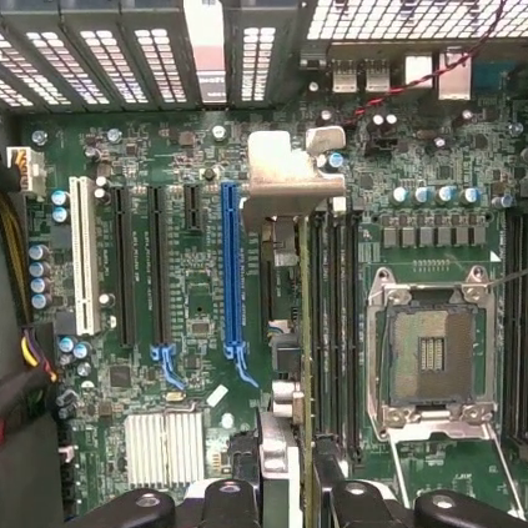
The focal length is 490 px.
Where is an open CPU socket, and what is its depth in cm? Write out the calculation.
Pixel: (431, 352)
Edge pixels: (430, 283), (430, 425)
Size in pixels = 425 − 283 = 142 px
Actual size ≈ 8.2 cm
Distance from the camera = focal length × actual size / size in pixels = 490 × 8.2 / 142 = 28.3 cm
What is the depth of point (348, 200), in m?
0.27
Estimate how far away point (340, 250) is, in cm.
27.9
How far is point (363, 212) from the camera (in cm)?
28.1
